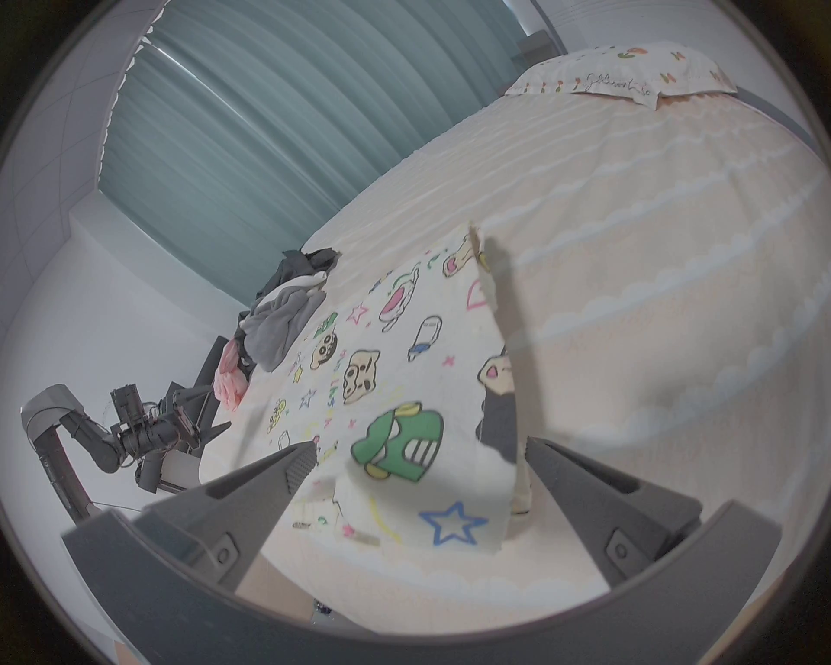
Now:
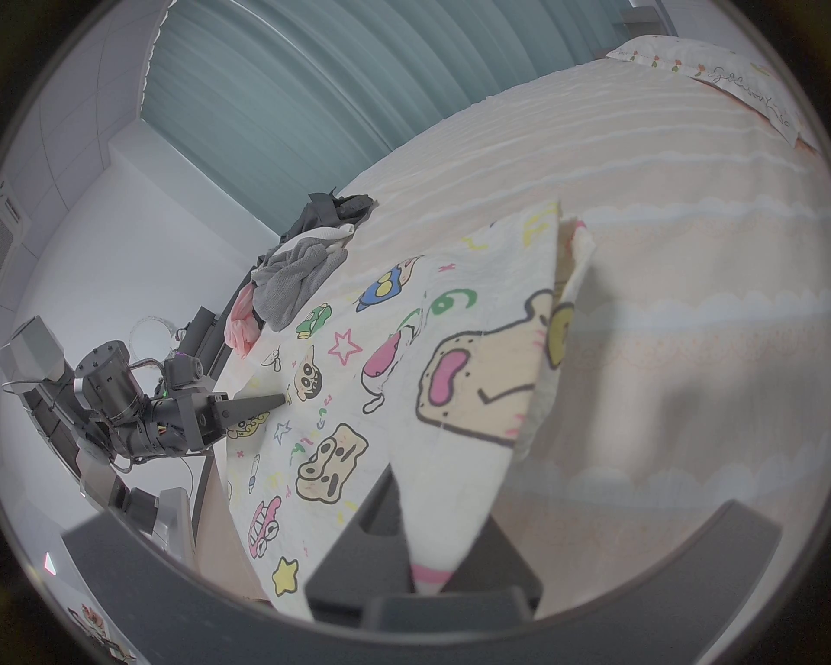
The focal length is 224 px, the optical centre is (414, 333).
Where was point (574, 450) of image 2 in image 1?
[499, 327]
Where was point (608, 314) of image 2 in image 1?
[500, 266]
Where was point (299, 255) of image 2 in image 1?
[282, 302]
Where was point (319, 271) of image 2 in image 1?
[303, 312]
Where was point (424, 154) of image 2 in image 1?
[371, 208]
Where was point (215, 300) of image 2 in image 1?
[183, 376]
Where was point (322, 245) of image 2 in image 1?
[302, 291]
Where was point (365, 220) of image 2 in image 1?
[334, 267]
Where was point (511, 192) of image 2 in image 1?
[439, 223]
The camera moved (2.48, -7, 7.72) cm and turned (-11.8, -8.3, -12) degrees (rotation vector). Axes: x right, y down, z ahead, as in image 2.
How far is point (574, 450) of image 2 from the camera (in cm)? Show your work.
In image 1: (499, 327)
Lens distortion: too large to triangulate
Depth ~ 7.5 cm
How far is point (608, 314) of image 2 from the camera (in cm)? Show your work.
In image 1: (500, 266)
Lens distortion: too large to triangulate
Depth ~ 9.0 cm
